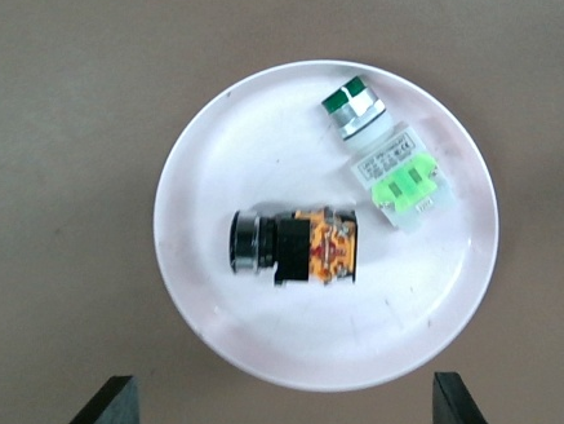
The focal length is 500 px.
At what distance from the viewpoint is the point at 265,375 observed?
298mm

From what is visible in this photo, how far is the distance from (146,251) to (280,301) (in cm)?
8.5

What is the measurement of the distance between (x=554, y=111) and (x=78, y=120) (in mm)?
262

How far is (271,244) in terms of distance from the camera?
10.45 inches

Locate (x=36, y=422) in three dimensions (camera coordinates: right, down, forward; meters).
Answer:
(-0.161, 0.138, 0.345)

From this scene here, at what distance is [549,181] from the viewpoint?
264mm

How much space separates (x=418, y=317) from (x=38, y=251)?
0.758ft

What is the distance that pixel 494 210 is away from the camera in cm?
25.2

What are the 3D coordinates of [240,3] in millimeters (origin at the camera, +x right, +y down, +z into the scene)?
(-21, -109, 260)

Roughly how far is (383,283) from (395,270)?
0.41 inches

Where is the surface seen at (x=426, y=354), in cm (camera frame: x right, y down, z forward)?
(8.2, 8.1, 28.0)

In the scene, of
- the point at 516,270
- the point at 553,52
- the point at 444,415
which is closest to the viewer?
the point at 444,415

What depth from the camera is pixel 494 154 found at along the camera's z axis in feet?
0.866

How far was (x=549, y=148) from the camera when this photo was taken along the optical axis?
259 mm

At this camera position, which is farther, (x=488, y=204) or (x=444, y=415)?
(x=488, y=204)

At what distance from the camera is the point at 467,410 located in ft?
0.403

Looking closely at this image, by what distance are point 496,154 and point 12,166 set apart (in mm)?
275

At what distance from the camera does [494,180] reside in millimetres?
268

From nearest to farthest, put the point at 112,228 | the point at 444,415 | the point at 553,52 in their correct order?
the point at 444,415 < the point at 553,52 < the point at 112,228

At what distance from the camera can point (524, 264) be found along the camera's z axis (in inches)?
10.92

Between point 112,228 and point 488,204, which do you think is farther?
point 112,228

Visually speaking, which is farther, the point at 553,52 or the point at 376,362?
the point at 376,362

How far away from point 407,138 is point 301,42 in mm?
78
